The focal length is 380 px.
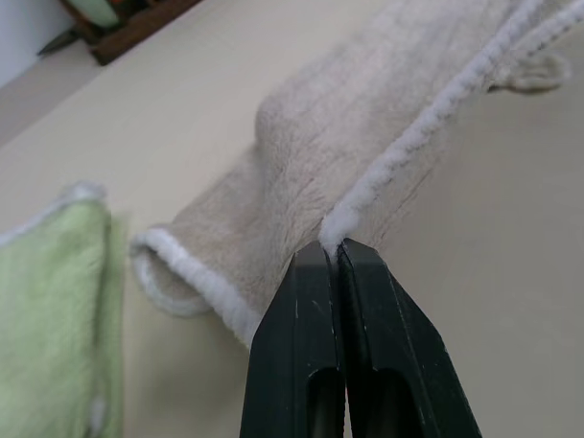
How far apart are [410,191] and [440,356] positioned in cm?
8.9

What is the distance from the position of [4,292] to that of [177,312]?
3.06 inches

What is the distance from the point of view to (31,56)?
514 mm

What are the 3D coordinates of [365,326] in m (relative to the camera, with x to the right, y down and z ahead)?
(0.012, 0.018, 0.064)

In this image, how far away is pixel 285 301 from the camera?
71 millimetres

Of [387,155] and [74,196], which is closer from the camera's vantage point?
[387,155]

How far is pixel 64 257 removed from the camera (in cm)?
17.3

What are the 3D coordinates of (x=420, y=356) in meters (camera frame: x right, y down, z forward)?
(0.021, 0.022, 0.060)

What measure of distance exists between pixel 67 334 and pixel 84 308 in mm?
12

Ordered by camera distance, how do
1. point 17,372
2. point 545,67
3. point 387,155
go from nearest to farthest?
1. point 387,155
2. point 17,372
3. point 545,67

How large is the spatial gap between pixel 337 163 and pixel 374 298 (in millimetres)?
72

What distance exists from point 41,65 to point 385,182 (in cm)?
58.3

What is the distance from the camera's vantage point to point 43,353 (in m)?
0.146

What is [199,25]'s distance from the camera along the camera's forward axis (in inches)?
15.43

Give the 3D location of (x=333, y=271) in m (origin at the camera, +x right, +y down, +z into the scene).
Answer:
(0.009, 0.012, 0.086)

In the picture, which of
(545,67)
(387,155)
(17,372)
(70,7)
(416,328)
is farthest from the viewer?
(70,7)

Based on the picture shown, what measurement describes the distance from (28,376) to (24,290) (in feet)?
0.139

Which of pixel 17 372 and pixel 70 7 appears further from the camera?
pixel 70 7

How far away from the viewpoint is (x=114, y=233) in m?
0.208

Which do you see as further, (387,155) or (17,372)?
(17,372)

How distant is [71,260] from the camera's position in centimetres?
17.2

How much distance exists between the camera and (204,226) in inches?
7.33

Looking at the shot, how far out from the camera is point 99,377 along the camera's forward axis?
0.480 ft
